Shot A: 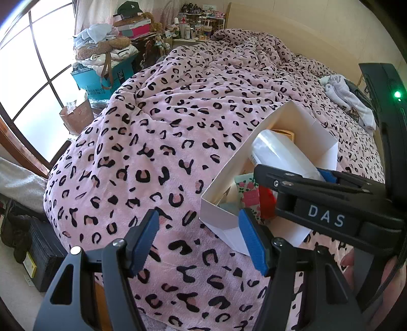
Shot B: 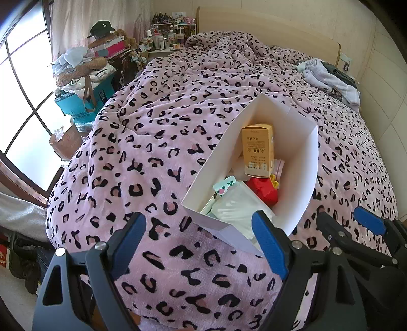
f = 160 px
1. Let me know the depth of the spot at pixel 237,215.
0.204 m
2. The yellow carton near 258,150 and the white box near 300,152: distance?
0.078 m
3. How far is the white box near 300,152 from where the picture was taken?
0.222 m
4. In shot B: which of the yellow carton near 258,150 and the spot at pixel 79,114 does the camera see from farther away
The spot at pixel 79,114
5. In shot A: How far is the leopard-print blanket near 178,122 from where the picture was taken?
0.403 m
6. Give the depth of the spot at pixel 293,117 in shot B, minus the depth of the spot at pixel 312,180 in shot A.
0.121 m
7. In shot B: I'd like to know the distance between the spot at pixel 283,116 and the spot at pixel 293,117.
0.016 m
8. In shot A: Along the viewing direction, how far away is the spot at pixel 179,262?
0.249 m
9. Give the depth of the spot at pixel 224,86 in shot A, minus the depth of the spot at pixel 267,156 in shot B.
0.312 m
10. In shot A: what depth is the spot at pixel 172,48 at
1.281 m
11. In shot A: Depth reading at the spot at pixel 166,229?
0.286 m
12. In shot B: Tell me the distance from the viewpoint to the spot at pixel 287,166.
0.260 m
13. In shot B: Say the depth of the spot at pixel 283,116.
0.212 m
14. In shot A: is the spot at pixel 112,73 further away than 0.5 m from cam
Yes
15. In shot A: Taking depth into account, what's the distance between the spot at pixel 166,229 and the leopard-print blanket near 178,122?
0.268 m
